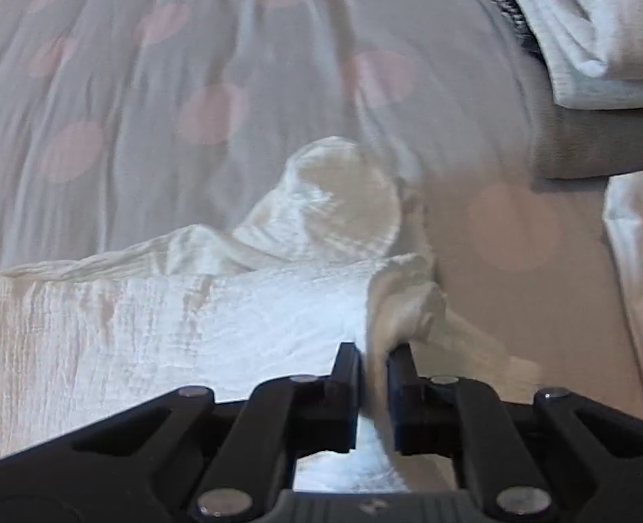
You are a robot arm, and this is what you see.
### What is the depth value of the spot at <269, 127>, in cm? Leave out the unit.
42.0

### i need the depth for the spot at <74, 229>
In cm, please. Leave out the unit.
40.5

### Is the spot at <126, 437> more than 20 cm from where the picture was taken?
no

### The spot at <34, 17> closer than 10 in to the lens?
no

